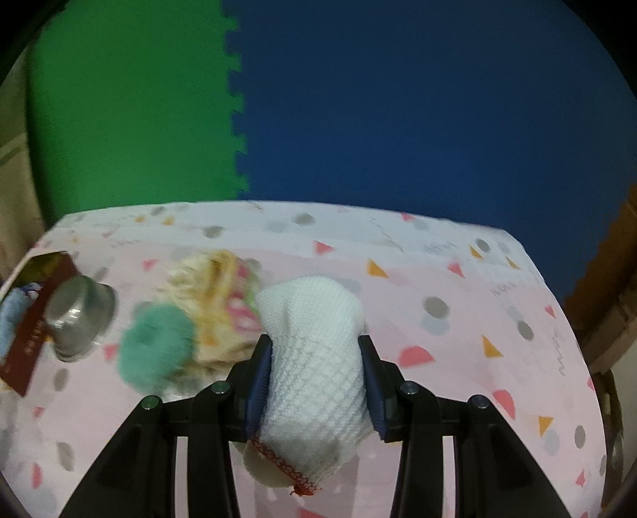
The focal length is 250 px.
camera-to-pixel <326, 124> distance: 321 millimeters
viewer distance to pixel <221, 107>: 309 millimeters
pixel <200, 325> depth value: 187 millimeters
